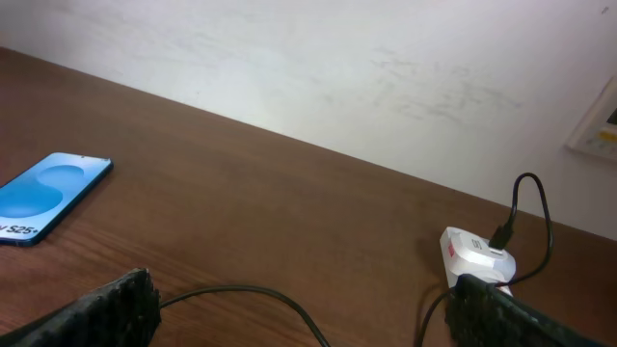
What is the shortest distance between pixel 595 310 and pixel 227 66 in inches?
27.06

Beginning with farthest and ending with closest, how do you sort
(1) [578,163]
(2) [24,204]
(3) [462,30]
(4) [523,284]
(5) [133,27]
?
(5) [133,27]
(1) [578,163]
(3) [462,30]
(4) [523,284]
(2) [24,204]

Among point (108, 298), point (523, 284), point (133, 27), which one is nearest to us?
point (108, 298)

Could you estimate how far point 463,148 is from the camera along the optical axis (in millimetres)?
587

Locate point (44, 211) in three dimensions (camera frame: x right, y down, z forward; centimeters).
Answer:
(-26.1, 3.9, 31.0)

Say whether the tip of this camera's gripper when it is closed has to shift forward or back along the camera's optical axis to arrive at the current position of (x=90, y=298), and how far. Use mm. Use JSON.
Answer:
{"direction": "back", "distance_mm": 23}

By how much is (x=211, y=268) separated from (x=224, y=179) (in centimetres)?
17.0

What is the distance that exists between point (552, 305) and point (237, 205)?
16.34 inches

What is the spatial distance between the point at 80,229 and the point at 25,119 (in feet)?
0.95

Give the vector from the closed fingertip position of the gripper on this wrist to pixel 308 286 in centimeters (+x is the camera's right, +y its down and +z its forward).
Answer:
(0.3, 8.2, 22.5)

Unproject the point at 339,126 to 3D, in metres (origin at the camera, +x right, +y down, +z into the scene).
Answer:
(0.068, -0.090, 0.621)

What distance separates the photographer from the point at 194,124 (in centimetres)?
59.4

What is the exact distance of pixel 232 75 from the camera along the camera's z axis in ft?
2.05

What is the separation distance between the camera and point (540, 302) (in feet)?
1.25

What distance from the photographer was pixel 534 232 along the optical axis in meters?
0.54

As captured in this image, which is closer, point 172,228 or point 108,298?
point 108,298

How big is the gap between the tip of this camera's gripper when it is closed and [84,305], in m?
0.06

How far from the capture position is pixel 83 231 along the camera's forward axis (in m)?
0.31

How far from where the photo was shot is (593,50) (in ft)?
1.59

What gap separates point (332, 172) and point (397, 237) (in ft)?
0.58

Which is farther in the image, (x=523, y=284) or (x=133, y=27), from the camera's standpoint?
(x=133, y=27)

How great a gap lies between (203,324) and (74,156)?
297mm

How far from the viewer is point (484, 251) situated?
342mm

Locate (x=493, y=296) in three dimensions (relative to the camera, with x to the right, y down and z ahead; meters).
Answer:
(0.046, 0.031, 0.076)

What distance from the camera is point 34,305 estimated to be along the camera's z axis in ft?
0.79

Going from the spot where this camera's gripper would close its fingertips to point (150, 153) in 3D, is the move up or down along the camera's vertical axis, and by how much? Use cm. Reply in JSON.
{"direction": "up", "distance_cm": 6.3}

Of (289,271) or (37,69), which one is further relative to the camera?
(37,69)
